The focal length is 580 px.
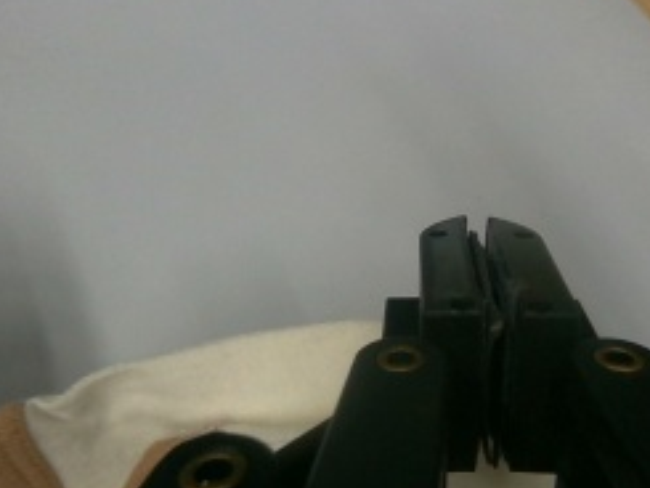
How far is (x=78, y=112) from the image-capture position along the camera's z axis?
242mm

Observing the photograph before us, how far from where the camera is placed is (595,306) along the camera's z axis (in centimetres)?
18.6

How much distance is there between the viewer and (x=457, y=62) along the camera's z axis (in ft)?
0.769

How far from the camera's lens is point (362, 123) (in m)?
0.227

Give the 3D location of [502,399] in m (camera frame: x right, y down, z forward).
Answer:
(0.026, 0.022, 0.081)

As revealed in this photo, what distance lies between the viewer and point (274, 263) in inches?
8.13

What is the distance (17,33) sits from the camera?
26.1 cm

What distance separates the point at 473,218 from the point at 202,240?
3.81 inches

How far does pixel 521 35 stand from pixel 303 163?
0.110m

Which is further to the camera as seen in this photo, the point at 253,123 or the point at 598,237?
the point at 253,123

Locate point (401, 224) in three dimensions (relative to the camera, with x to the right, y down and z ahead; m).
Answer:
(0.028, -0.007, 0.207)

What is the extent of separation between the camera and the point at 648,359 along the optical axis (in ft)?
0.220

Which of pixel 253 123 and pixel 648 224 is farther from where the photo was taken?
pixel 253 123

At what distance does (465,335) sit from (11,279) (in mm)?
185

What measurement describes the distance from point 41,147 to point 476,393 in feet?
0.690

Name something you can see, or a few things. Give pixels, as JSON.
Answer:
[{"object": "garment", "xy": [226, 404]}]

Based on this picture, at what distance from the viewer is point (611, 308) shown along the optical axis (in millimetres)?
185
